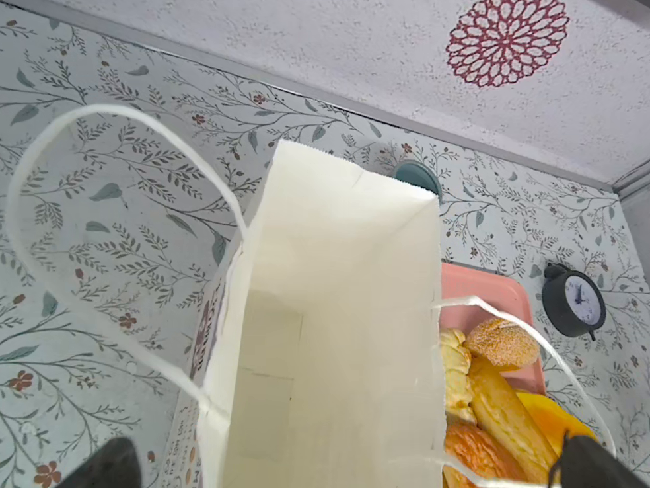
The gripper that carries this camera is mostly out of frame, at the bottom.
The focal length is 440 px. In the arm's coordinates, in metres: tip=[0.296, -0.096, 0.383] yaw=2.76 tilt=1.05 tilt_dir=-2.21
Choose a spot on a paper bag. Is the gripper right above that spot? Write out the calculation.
Paper bag: at (298, 475)
Where the gripper would land: (178, 486)
Error right in the image ~ 0.092 m
Error up in the image ~ 0.005 m
Image right, in the arm's axes = (cos(yaw), sin(yaw)) = (cos(2.76), sin(2.76)) = (-0.928, 0.372)
Image up, in the arm's axes = (-sin(yaw), cos(yaw)) = (-0.372, -0.928)
Move = error right * image right + error up * image up = 0.092 * (-0.928, 0.372) + 0.005 * (-0.372, -0.928) = (-0.087, 0.030) m
Target = tip + move = (0.296, -0.096) + (-0.087, 0.030) = (0.209, -0.066) m
Distance to move = sqrt((-0.087)**2 + 0.030**2) = 0.092 m
Lined up (within 0.02 m)? 0.092 >= 0.02, so no
